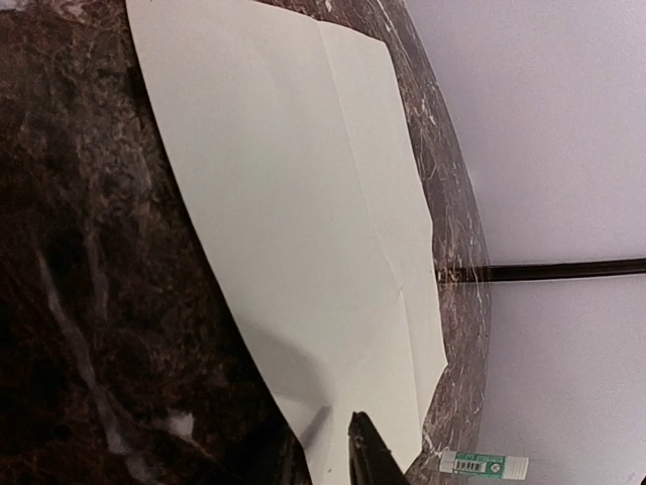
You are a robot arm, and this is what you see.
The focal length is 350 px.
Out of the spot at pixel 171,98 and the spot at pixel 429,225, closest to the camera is the spot at pixel 171,98.
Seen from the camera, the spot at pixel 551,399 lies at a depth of 0.601 m.
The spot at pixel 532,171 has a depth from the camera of 0.469 m.
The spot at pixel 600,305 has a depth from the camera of 0.630 m.
